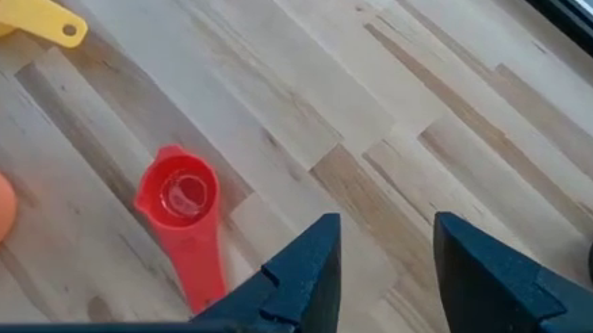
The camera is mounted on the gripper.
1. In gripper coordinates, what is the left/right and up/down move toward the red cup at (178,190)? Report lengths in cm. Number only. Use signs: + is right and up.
[-15.7, -9.8]
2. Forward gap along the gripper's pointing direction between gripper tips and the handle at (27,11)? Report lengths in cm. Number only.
29.3
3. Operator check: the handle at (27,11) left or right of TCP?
left
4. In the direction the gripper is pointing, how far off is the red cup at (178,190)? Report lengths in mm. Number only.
236
